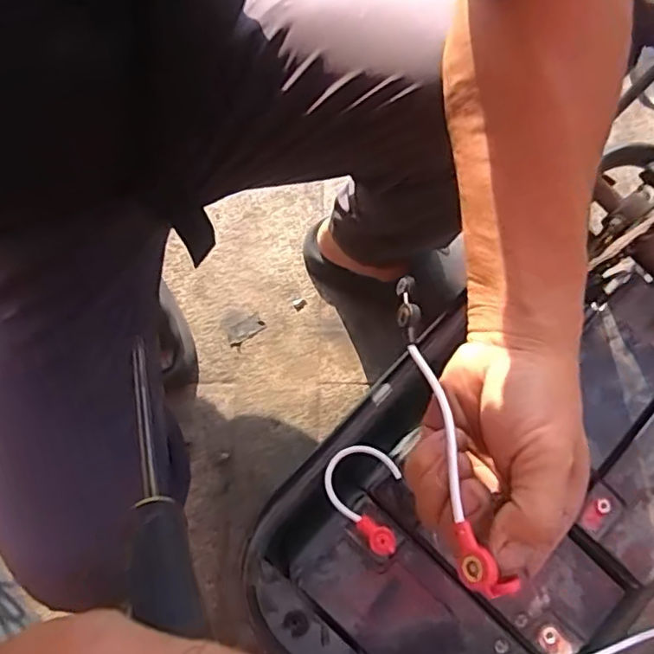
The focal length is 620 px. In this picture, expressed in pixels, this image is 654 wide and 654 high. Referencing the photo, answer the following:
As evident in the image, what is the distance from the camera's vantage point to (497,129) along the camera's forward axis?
304 millimetres

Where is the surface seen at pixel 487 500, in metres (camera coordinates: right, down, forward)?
(0.073, 0.079, 0.279)

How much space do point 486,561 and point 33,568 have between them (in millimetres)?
328

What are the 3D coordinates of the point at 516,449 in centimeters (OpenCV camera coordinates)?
(8.3, 5.4, 27.0)

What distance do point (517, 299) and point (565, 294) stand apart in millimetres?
22

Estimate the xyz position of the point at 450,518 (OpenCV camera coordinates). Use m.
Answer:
(0.057, 0.088, 0.282)

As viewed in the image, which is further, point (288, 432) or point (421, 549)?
point (288, 432)

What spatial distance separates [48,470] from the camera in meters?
0.440

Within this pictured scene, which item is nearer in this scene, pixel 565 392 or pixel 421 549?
pixel 565 392

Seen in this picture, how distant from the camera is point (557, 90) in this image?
28.5 centimetres

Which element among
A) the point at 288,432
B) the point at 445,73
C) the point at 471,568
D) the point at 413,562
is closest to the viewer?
the point at 471,568

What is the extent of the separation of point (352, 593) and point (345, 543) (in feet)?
0.107

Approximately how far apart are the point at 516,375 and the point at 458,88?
0.494 ft

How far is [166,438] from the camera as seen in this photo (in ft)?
1.625

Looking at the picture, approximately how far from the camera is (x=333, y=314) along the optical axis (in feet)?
2.576

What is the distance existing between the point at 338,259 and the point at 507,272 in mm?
474

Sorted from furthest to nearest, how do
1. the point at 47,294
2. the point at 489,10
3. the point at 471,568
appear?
1. the point at 47,294
2. the point at 489,10
3. the point at 471,568

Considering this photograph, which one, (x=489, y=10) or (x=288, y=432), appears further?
(x=288, y=432)

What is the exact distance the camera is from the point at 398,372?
460mm

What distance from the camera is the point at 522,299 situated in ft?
0.990

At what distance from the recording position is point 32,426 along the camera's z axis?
1.445 feet

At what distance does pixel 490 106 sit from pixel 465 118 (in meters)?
0.015

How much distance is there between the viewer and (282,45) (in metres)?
0.438
